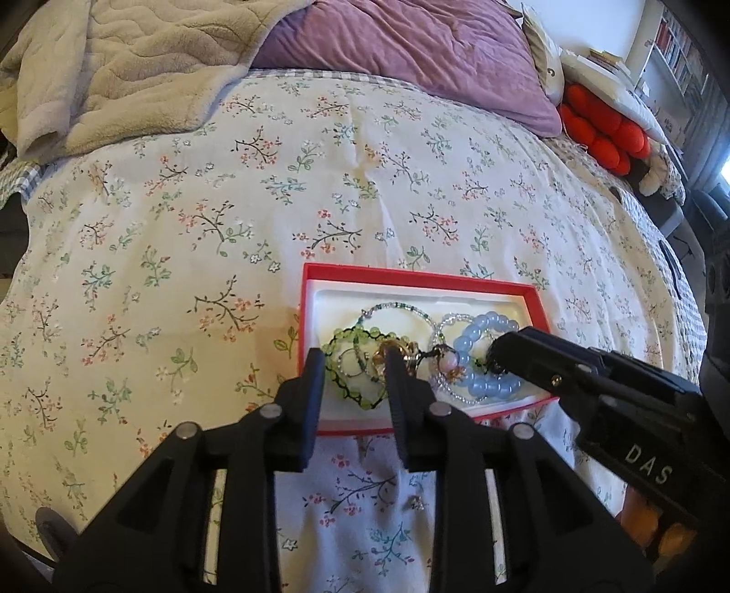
Q1. Based on this photo, what's the distance between the surface at (148, 353) and the surface at (527, 291)? Reply in plain English.
A1. Straight-line distance, the surface at (148, 353) to the surface at (527, 291): 0.292 metres.

Q2. Need depth of the surface at (561, 179) from the camera. Reply in plain English.
A2. In camera coordinates, the surface at (561, 179) has a depth of 0.385 metres.

Q3. Checking: how far is the surface at (148, 353) from my camera right now? Reply in plain English.
A3. The surface at (148, 353) lies at roughly 0.159 metres from the camera.

Q4. Of the surface at (527, 291) and the surface at (380, 460), which lies nearer to the camera? Reply in plain English.
A4. Comparing how far the surface at (527, 291) and the surface at (380, 460) are from the camera, the nearer is the surface at (380, 460).

Q5. Relative to the camera, is the surface at (398, 513) nearer than the surface at (201, 334)?
A5. yes

Q6. Checking: how far is the surface at (195, 386) from my camera right now? Reply in plain English.
A6. The surface at (195, 386) appears at a camera distance of 0.155 metres.

